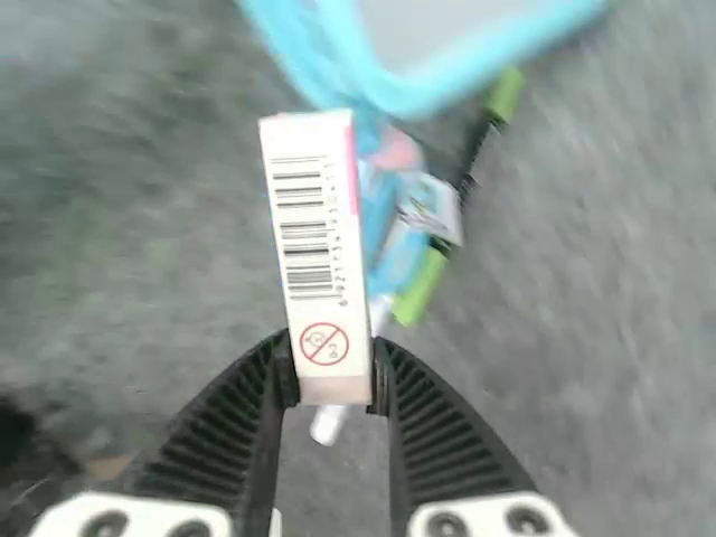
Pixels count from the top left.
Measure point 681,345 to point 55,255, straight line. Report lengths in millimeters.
333 mm
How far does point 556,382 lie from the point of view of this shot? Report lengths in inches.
11.0 in
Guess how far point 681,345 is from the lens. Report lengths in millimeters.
292 mm
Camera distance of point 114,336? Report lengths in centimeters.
24.0 cm
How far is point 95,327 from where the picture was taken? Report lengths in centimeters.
23.8 cm
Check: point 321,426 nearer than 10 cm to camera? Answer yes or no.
No
